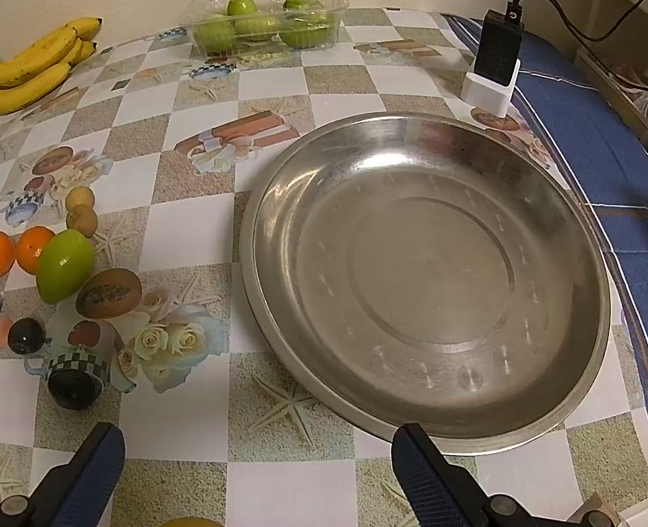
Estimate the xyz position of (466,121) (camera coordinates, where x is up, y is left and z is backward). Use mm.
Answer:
(137, -138, -327)

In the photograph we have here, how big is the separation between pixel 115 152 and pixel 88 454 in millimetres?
311

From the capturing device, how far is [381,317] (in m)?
0.221

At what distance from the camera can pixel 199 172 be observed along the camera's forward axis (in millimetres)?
286

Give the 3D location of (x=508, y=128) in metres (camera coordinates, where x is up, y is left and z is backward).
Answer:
(0.137, -0.184, -0.328)

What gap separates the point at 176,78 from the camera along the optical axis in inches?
14.64

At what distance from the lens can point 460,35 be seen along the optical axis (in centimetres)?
44.3

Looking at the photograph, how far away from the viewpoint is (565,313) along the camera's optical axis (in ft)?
0.710

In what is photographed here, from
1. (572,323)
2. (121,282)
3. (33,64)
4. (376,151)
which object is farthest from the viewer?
(33,64)

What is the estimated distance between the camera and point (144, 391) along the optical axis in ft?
0.632

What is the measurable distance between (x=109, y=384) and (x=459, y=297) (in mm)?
223

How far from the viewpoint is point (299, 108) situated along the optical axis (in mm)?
329

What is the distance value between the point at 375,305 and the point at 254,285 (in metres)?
0.075

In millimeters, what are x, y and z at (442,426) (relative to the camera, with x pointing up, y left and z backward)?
(-80, -63, -176)

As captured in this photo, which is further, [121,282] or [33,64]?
[33,64]

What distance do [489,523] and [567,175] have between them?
1.097 feet

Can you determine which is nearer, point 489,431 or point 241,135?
point 489,431

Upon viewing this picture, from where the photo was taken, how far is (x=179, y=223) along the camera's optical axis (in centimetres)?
26.0

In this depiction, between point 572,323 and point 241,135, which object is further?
point 241,135

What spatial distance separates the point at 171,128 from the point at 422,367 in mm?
293

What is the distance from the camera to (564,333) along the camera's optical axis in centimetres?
20.9

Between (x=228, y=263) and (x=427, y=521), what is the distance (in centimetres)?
19.7

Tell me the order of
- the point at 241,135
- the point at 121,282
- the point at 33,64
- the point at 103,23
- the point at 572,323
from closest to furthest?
the point at 572,323, the point at 121,282, the point at 241,135, the point at 33,64, the point at 103,23
